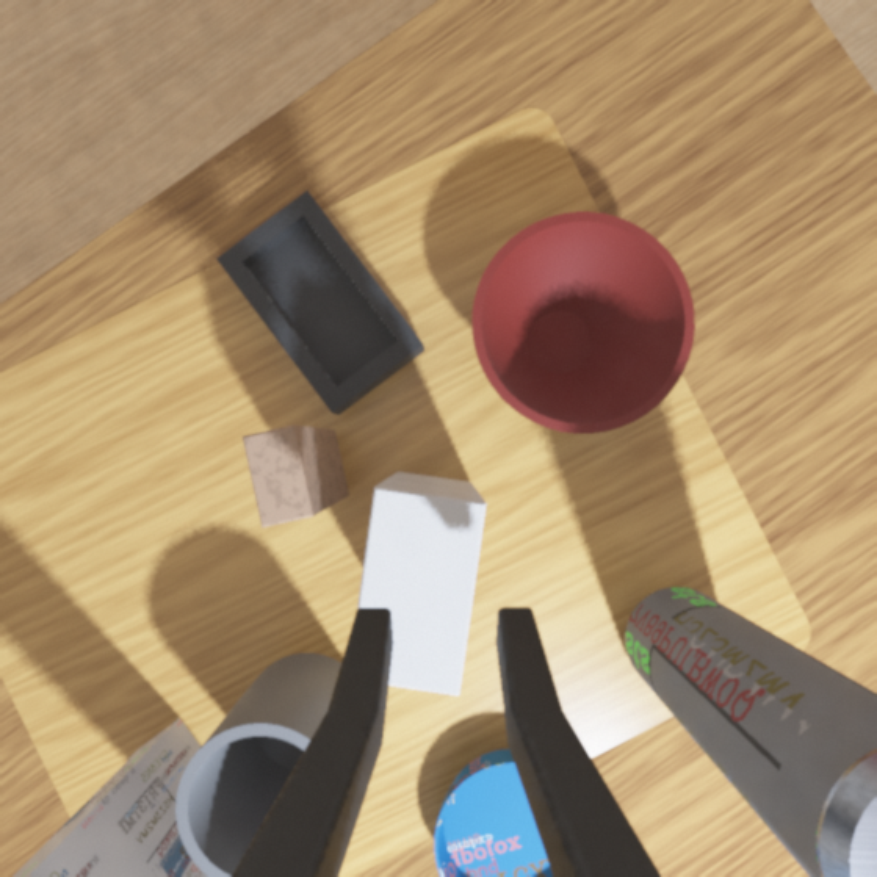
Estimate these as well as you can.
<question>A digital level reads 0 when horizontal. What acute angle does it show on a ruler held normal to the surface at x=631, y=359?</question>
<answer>36°.</answer>
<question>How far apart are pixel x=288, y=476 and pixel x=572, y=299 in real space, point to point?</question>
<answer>16.1 cm.</answer>
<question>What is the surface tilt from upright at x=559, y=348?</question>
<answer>90°.</answer>
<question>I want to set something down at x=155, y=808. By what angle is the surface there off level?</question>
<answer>90°.</answer>
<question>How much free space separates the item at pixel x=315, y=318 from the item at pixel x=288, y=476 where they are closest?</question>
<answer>0.8 cm.</answer>
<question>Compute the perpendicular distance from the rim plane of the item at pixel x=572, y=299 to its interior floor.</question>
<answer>4.0 cm.</answer>
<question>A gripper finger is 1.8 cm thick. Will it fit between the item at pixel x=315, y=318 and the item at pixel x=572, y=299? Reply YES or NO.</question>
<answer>YES.</answer>
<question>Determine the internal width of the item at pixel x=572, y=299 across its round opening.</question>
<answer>8.7 cm.</answer>
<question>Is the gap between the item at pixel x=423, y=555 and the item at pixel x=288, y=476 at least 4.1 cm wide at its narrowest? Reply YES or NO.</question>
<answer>NO.</answer>
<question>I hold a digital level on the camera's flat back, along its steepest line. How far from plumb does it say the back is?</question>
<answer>89°.</answer>
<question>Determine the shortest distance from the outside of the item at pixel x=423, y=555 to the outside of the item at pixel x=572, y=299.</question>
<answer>3.7 cm.</answer>
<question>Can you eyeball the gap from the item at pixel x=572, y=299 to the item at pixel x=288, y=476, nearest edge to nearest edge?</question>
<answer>7.6 cm.</answer>
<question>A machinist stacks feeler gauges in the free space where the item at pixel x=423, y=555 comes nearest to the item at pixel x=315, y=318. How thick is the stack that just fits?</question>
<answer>4.2 cm.</answer>
